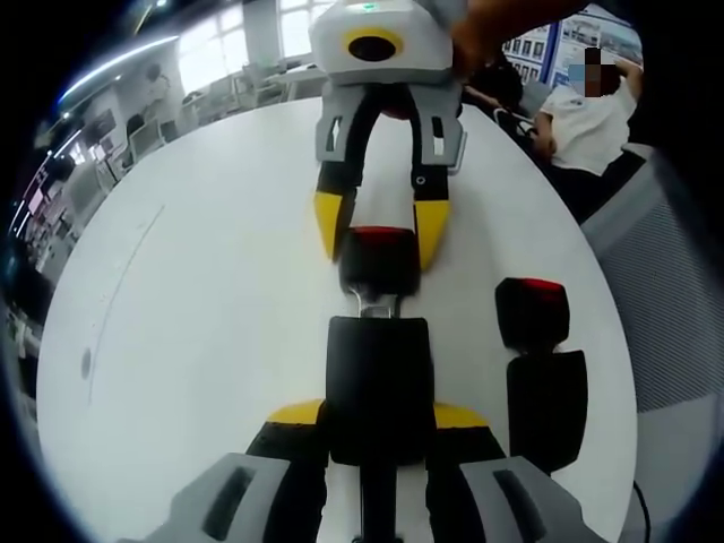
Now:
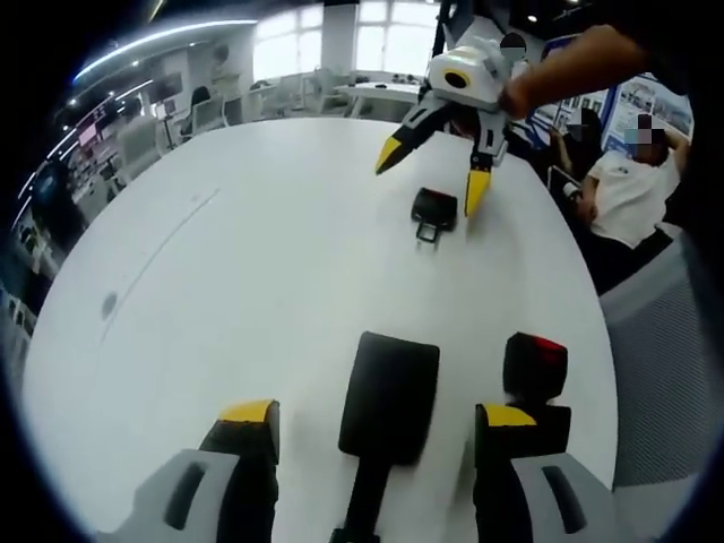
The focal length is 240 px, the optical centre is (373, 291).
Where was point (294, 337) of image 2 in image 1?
[263, 342]
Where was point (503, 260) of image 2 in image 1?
[471, 206]
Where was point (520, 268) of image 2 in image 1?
[491, 211]
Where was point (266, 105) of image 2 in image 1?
[201, 115]
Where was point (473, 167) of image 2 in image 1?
moved
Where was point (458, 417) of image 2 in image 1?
[463, 387]
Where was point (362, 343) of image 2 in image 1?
[332, 328]
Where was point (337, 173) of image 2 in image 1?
[278, 158]
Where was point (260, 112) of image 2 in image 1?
[197, 123]
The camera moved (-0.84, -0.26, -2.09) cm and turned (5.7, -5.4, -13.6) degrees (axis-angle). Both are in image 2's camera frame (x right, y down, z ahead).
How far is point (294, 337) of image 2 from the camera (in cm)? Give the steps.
Match in image 1: (263, 342)
Lens distortion: too large to triangulate
Estimated depth ~ 17.1 cm
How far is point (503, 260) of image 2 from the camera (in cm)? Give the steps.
Match in image 1: (471, 206)
Lens distortion: too large to triangulate
Estimated depth ~ 23.4 cm
